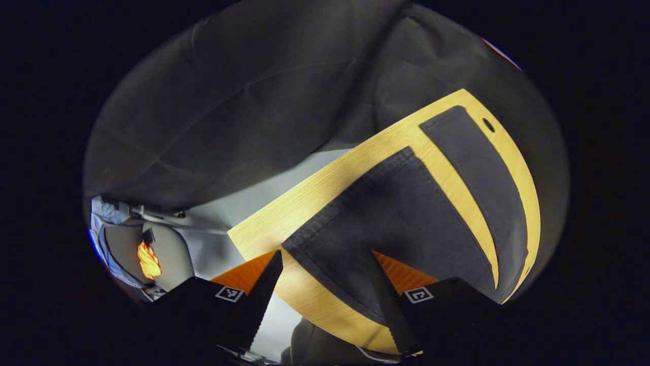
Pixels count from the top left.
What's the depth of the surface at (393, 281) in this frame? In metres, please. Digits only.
0.088

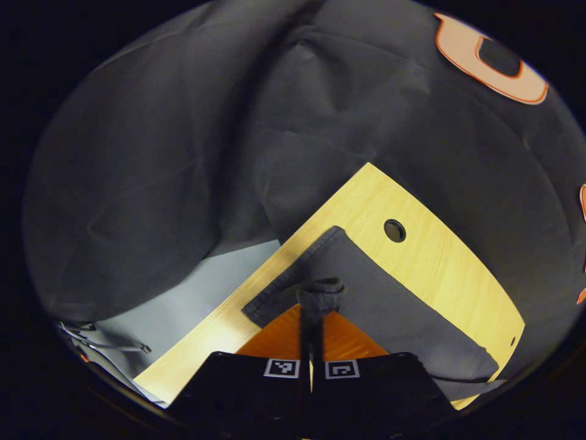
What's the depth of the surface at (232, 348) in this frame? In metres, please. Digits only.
0.204

